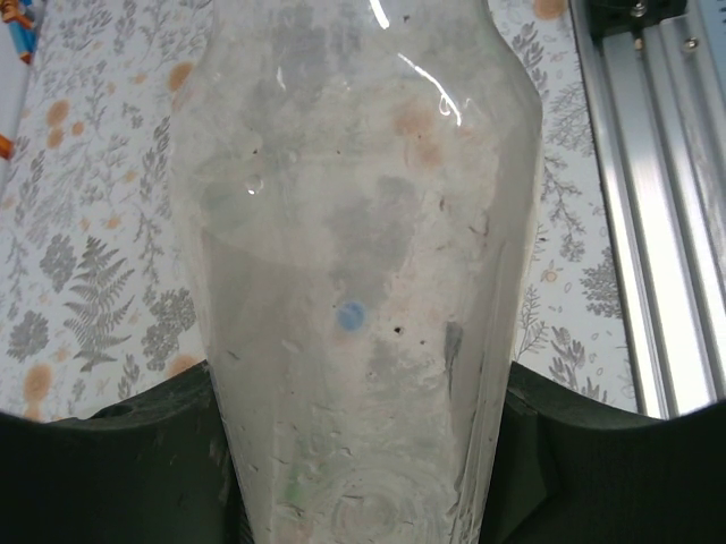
[INFO] the surface at (133, 223) depth estimate: 49.7cm
[INFO] distance camera to the surface at (137, 519): 6.3cm
[INFO] the surface at (541, 39) camera depth: 39.5cm
